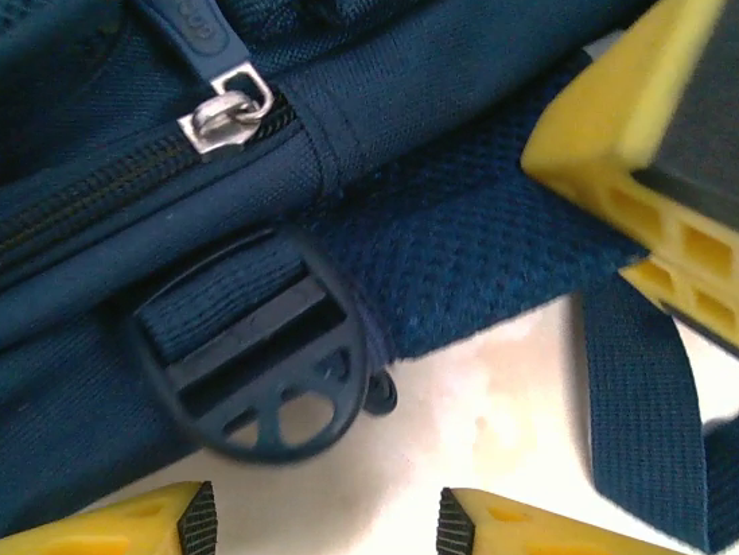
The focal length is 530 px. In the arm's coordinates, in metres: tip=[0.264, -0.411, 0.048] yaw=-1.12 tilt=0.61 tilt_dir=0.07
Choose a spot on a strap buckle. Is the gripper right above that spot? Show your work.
Strap buckle: at (260, 360)
Where the gripper would land: (296, 480)
Offset right in the image ≈ -0.014 m
Offset up in the image ≈ 0.027 m
Image right, in the arm's axes = (cos(yaw), sin(yaw)) = (cos(-1.12), sin(-1.12)) = (0.436, -0.900)
Image up, in the arm's axes = (-sin(yaw), cos(yaw)) = (0.900, 0.436)
Move = offset right × image right + offset up × image up = -0.014 × (0.436, -0.900) + 0.027 × (0.900, 0.436) = (0.018, 0.024) m
Target = tip + move = (0.264, -0.411) + (0.018, 0.024) = (0.282, -0.387) m
Length of the move = √(0.018² + 0.024²) = 0.030 m
Lined up (within 0.02 m)? 0.030 ≥ 0.02, so no
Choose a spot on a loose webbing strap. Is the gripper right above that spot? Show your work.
Loose webbing strap: at (642, 420)
Where the gripper would land: (296, 480)
Offset right in the image ≈ 0.084 m
Offset up in the image ≈ 0.014 m
Image right, in the arm's axes = (cos(yaw), sin(yaw)) = (cos(-1.12), sin(-1.12)) = (0.436, -0.900)
Image up, in the arm's axes = (-sin(yaw), cos(yaw)) = (0.900, 0.436)
Move = offset right × image right + offset up × image up = 0.084 × (0.436, -0.900) + 0.014 × (0.900, 0.436) = (0.049, -0.069) m
Target = tip + move = (0.264, -0.411) + (0.049, -0.069) = (0.313, -0.480) m
Length of the move = √(0.049² + (-0.069)²) = 0.085 m
Lined up (within 0.02 m)? 0.085 ≥ 0.02, so no
